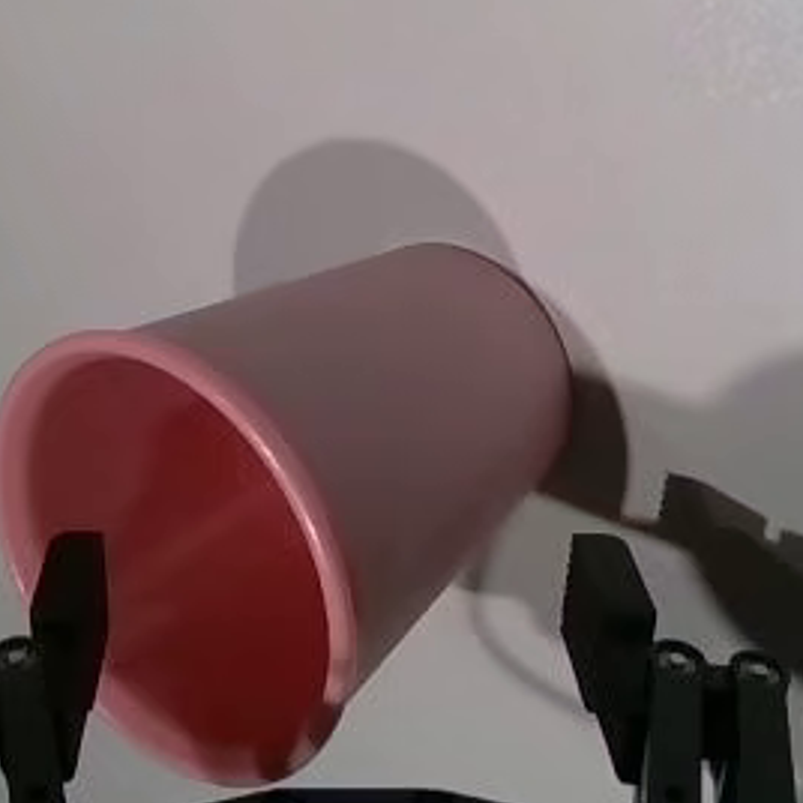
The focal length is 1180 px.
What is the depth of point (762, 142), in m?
0.18
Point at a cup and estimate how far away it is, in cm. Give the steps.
Pixel: (361, 435)
Edge pixels: (109, 331), (434, 597)
Apparent size = sqrt((434 - 109)**2 + (597 - 331)**2) = 420 px
True size ~ 5.8 cm
Depth = focal length * true size / apparent size = 1180 * 5.8 / 420 = 16.3 cm
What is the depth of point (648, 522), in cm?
20.5
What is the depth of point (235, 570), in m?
0.20
